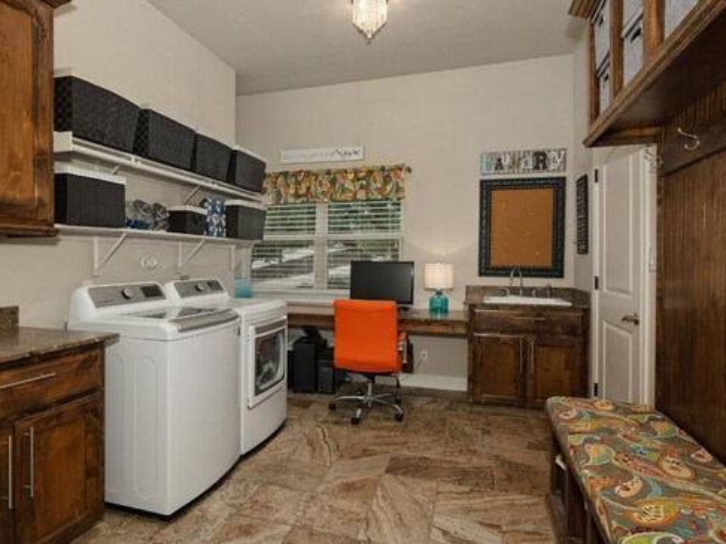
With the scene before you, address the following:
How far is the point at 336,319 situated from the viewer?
11.2ft

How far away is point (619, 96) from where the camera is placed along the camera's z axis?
1807mm

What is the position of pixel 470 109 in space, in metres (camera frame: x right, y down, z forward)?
(0.98, -1.50, 4.33)

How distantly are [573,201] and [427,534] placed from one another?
3.07 meters

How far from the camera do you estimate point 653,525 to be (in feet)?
4.03

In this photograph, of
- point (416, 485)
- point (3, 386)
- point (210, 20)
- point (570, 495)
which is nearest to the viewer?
point (3, 386)

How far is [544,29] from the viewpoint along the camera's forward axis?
3.61 meters

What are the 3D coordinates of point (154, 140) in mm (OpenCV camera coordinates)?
(-1210, -758, 2579)

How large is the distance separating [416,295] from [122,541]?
3106 mm

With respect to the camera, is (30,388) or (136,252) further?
(136,252)

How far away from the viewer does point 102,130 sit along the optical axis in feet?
7.28

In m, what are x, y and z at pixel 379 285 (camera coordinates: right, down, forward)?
(0.14, 0.12, 4.30)

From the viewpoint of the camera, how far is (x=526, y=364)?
3.71 metres

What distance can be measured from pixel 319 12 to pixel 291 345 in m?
2.91

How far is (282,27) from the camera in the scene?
343cm

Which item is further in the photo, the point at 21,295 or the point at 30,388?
the point at 21,295

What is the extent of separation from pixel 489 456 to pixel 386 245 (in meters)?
2.23

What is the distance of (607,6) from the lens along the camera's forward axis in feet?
6.46

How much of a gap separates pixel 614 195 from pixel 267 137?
3.33 meters

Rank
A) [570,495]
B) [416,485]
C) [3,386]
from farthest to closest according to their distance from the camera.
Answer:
[416,485]
[570,495]
[3,386]

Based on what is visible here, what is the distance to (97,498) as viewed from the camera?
1.95 metres

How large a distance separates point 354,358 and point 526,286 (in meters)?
1.81

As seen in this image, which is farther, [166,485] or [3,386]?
[166,485]
